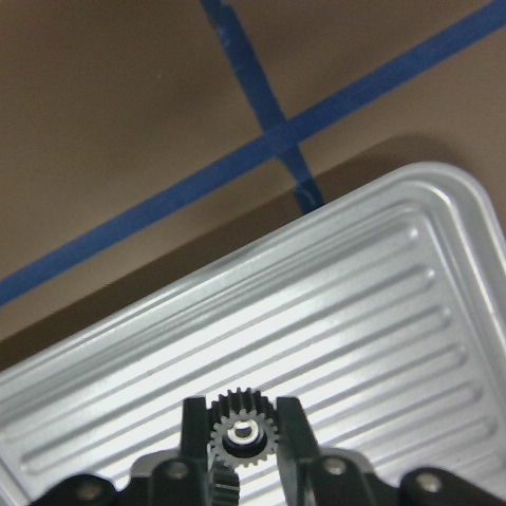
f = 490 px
> If this photo were flipped left-to-right, on which side would the ribbed silver metal tray seen at (x=379, y=311) appear, left or right?
Left
> To centre the ribbed silver metal tray seen at (x=379, y=311), which direction would be productive to pan, left or right?
Right
